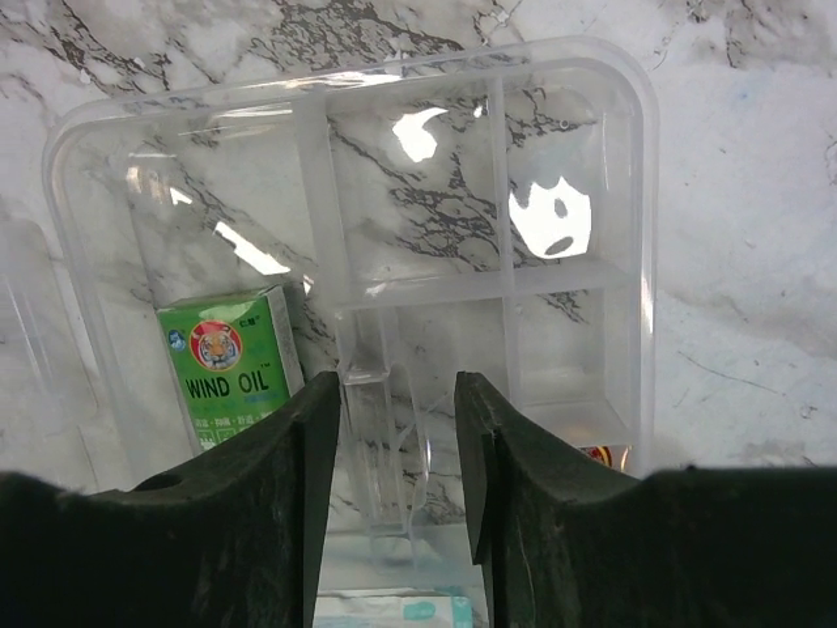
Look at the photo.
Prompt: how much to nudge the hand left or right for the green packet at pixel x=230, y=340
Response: 4.7 cm to the left

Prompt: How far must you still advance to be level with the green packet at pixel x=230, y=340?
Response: 0.6 cm

